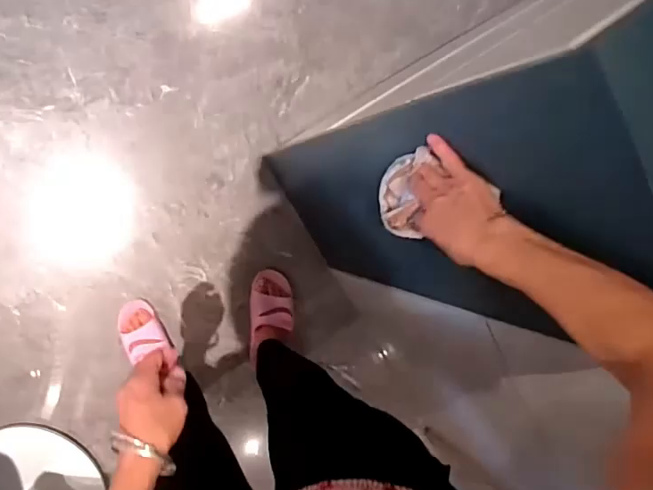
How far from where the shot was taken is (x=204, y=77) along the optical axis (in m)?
1.11

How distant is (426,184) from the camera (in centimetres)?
55.1

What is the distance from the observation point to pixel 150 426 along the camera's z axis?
17.34 inches

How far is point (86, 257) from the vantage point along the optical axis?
41.62 inches

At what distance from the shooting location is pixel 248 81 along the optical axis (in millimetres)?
1142

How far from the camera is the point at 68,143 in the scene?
1.03 metres

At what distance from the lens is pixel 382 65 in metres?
1.19

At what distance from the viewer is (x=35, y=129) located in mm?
1000

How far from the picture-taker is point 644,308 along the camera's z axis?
35.5cm

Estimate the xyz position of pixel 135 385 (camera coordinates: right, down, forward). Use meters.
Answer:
(-0.169, 0.127, 0.462)

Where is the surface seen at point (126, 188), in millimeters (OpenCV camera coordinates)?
(-410, -115, 1074)
